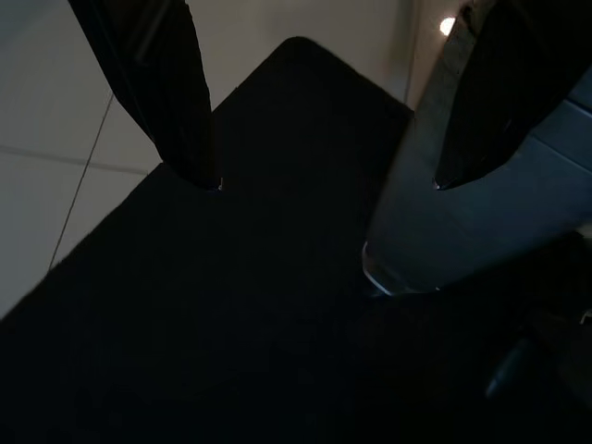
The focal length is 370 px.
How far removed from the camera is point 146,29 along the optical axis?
0.216 ft

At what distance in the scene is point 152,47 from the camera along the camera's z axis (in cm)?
6.7

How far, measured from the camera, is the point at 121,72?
66mm

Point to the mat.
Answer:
(232,306)

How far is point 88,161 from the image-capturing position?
78.6 cm

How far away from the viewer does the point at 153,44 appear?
67mm
